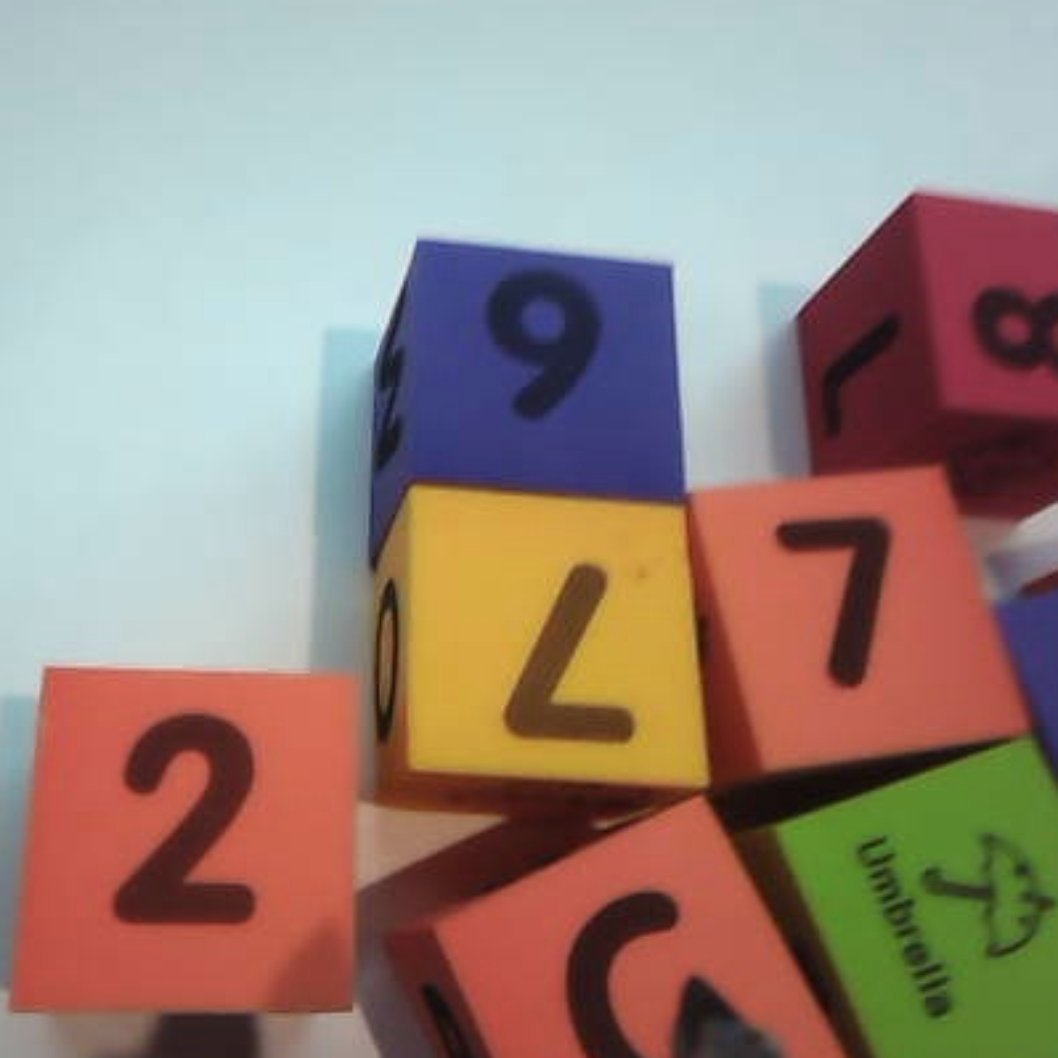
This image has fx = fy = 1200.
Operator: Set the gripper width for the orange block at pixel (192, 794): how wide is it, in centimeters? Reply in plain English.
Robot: Side to side, the width of the orange block at pixel (192, 794) is about 4.8 cm.
